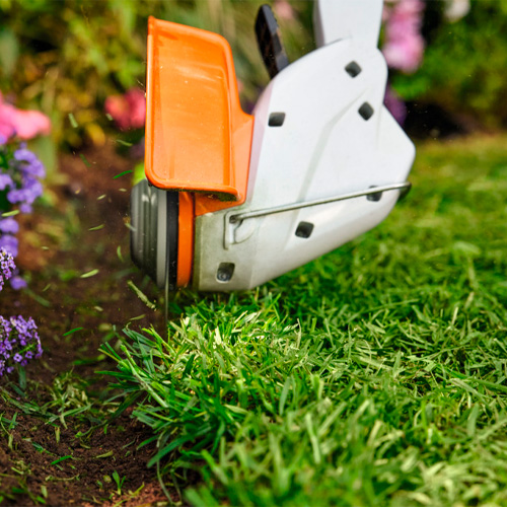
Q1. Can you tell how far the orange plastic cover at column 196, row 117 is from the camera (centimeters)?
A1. Roughly 56.2 cm.

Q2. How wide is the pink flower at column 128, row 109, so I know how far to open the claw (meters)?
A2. 0.051 m wide.

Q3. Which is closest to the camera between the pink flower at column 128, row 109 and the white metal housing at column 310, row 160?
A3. The white metal housing, by the look of it.

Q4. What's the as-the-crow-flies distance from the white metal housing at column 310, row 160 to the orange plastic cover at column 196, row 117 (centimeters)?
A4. Looks like 9.3 cm.

